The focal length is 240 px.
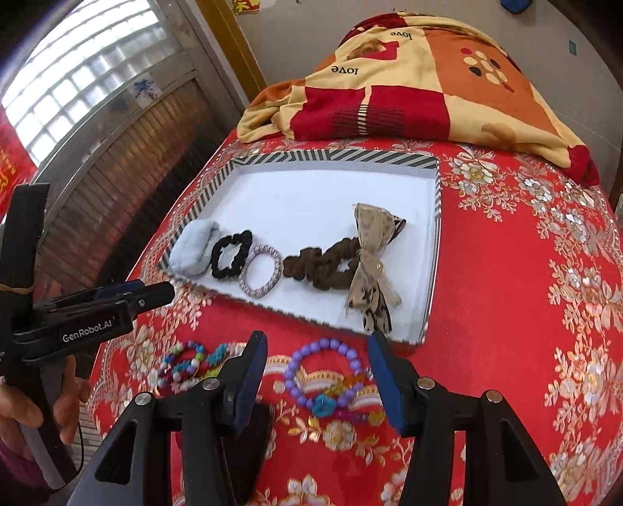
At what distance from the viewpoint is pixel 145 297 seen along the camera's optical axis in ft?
0.472

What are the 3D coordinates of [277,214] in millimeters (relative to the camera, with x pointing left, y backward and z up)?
(48, -309, 81)

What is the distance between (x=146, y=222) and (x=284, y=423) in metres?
0.553

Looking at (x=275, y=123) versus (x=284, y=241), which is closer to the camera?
(x=284, y=241)

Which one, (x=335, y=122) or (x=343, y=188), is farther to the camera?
(x=335, y=122)

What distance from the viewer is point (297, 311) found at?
0.233 meters

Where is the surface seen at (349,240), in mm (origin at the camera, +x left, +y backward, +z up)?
(-34, -231, 35)

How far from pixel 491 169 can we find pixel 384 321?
0.288 metres

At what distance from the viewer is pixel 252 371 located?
0.092 meters

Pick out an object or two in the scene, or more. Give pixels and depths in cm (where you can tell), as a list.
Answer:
- beige bow (370, 260): 20.1 cm
- silver hair ring (262, 271)
- striped-rim white tray (335, 158): 30.5 cm
- red patterned cloth (526, 292)
- black scrunchie (231, 255): 29.7 cm
- purple bead bracelet (327, 370)

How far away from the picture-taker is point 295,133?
38.5cm

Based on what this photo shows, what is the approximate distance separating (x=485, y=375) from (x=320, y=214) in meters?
0.251

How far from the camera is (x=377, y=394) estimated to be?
177 millimetres

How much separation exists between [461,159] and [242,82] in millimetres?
710

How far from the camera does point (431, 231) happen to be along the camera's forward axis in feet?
0.752

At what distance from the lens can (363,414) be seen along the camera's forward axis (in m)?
0.172

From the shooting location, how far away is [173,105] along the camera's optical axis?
43.3 centimetres

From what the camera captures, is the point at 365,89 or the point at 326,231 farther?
the point at 365,89
